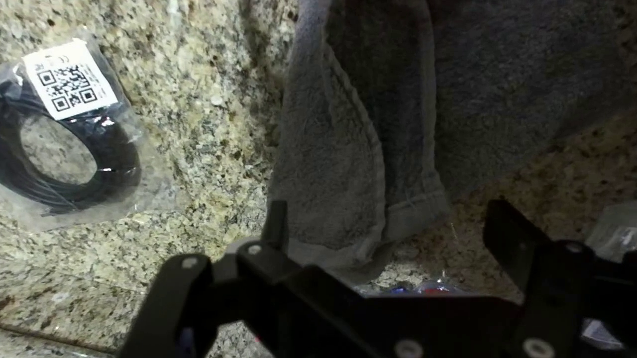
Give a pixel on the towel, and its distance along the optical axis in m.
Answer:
[328,163], 0.253 m

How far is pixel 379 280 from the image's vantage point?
0.409 metres

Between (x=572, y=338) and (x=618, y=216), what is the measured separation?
332 millimetres

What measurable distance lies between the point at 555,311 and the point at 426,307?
0.028m

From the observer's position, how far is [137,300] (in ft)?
1.452

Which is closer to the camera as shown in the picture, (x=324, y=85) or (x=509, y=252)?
(x=509, y=252)

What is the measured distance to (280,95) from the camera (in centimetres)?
30.2

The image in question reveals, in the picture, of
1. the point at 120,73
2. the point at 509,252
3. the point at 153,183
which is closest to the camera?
the point at 509,252

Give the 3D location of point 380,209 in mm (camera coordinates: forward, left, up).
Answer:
(217, -35, -18)

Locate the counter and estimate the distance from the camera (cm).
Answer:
[219,169], 34.5 cm

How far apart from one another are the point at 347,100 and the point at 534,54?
11.7 cm

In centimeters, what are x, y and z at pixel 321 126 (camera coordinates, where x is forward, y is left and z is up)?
(25.8, -0.1, 3.8)

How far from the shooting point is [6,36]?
289 mm

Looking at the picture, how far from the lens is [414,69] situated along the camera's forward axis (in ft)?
0.789

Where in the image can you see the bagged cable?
[109, 159]

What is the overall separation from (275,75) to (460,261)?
10.58 inches

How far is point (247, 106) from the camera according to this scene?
30.8 cm

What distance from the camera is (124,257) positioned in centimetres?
42.0

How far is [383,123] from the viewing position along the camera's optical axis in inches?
9.12

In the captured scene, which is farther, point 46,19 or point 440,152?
point 46,19
